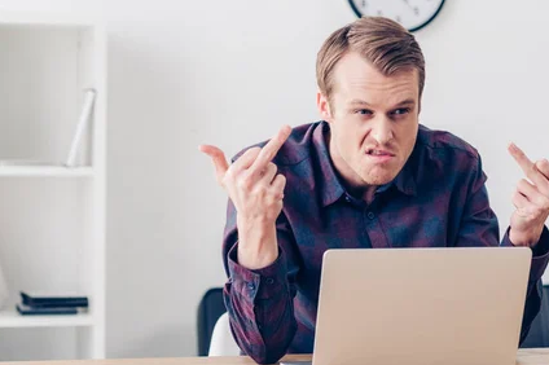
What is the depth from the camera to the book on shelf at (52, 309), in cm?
258.2
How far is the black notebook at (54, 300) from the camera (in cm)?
260.5
